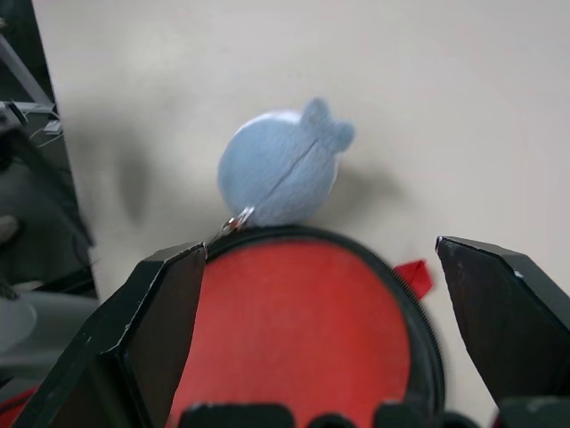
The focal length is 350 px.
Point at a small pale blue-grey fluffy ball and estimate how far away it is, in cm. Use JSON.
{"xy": [278, 164], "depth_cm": 20.8}
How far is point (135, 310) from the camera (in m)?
0.064
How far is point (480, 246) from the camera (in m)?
0.085
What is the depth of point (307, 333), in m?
0.205
